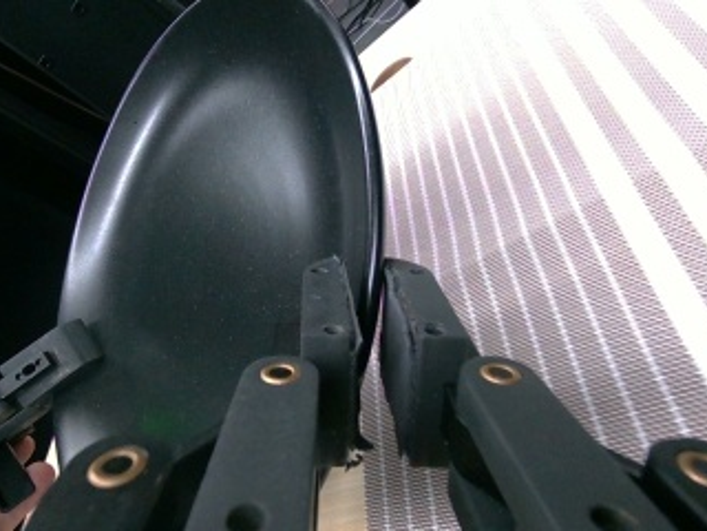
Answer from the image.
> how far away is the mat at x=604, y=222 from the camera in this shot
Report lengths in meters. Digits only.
0.221
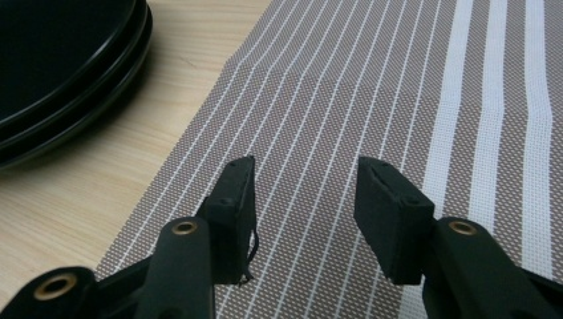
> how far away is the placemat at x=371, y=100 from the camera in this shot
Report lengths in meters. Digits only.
0.186
